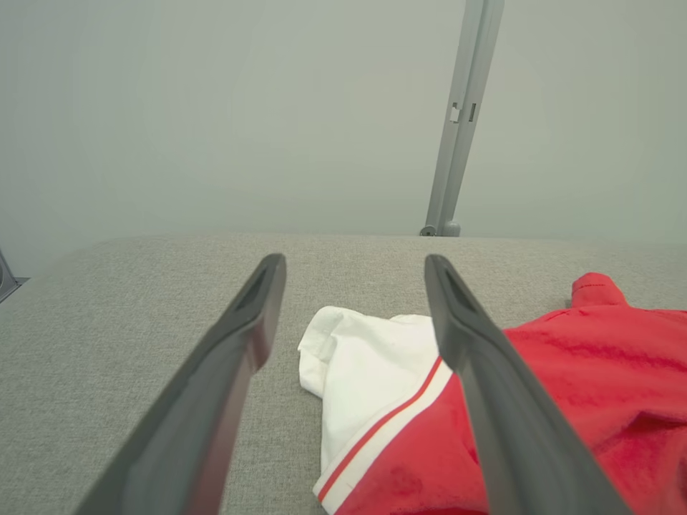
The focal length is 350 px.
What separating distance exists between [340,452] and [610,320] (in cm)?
22.0

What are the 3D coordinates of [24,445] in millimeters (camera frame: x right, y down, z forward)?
(-196, 117, 209)

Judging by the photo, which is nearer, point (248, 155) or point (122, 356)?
point (122, 356)

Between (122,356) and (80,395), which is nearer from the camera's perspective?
(80,395)

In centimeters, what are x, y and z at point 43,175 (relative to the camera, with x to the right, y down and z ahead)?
(-59.3, -16.2, 66.8)

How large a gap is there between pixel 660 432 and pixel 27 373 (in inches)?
16.40

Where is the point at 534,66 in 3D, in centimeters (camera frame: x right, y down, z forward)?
(35.5, -35.7, 62.9)

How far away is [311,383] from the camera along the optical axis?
0.245 m

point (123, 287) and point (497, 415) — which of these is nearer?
point (497, 415)

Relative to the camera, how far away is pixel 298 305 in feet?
1.064

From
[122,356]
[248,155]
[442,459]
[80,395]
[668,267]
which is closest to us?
[442,459]

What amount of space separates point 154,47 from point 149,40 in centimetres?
1.3

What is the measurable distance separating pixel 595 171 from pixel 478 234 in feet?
0.914

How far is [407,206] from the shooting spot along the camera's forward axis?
0.752 m

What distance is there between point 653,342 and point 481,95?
556 mm

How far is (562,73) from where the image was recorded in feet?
2.093

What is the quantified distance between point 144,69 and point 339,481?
27.18 inches

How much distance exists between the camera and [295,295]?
1.106 ft

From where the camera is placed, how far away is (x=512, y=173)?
29.12 inches

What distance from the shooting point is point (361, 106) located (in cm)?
64.0

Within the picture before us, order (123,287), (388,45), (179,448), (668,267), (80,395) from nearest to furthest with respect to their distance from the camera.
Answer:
1. (179,448)
2. (80,395)
3. (123,287)
4. (668,267)
5. (388,45)

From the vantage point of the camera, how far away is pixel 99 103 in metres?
0.608

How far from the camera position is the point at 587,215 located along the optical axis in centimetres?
80.2
